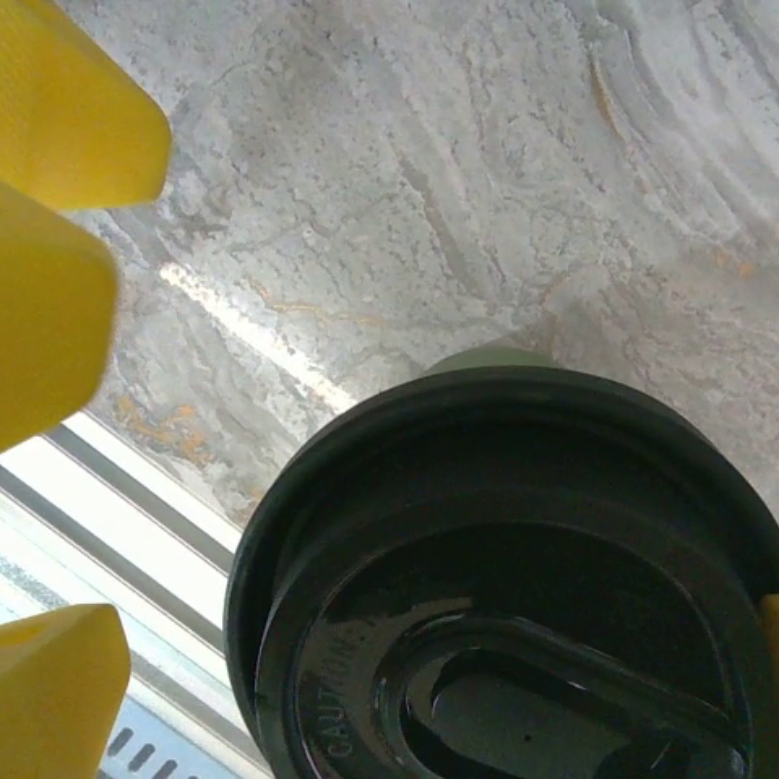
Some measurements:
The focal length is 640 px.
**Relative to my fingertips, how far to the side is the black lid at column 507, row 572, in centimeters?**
Right 0.8 centimetres.

